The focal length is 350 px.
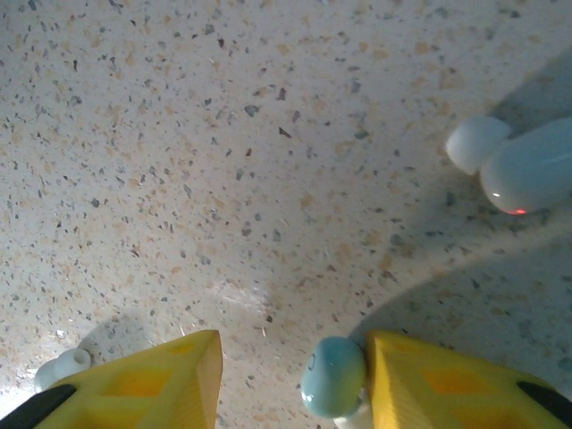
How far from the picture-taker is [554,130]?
0.212ft

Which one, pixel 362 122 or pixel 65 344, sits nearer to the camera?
pixel 362 122

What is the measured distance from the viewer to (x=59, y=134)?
0.422ft

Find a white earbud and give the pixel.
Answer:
(523, 170)

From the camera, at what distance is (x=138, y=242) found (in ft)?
0.40

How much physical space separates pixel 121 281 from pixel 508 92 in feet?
0.43

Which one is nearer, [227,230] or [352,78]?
[352,78]

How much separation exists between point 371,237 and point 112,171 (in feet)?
0.30

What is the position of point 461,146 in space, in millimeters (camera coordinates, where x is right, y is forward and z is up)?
(37, 74, 15)

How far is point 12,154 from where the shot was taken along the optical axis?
0.14m

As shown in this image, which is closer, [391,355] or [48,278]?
[391,355]

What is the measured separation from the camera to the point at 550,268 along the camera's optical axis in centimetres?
7.6

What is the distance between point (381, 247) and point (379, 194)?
0.01m

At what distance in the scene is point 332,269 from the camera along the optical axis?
0.312 ft

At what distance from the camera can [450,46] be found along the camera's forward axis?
0.08 m

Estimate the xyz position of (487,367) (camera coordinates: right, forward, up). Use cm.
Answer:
(3.9, 6.8, -2.9)

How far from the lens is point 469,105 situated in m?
0.08

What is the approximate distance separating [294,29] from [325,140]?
30mm
